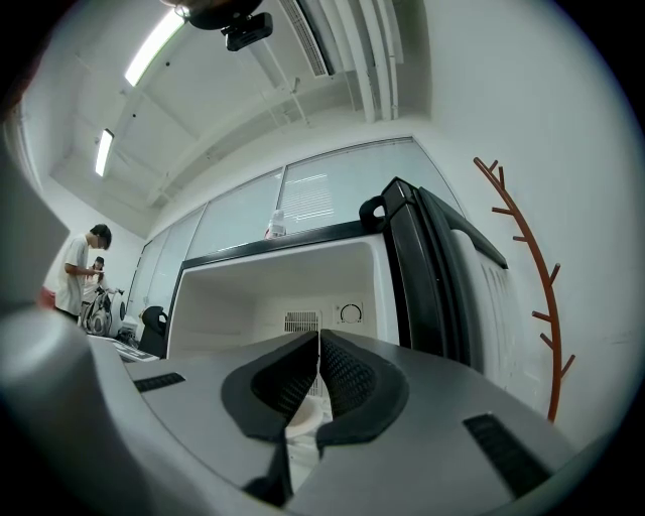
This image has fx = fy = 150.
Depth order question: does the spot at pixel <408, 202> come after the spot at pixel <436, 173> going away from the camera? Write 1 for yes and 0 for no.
0
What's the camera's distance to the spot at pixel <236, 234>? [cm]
~102.2 cm
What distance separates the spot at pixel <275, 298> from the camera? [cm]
~38.8 cm
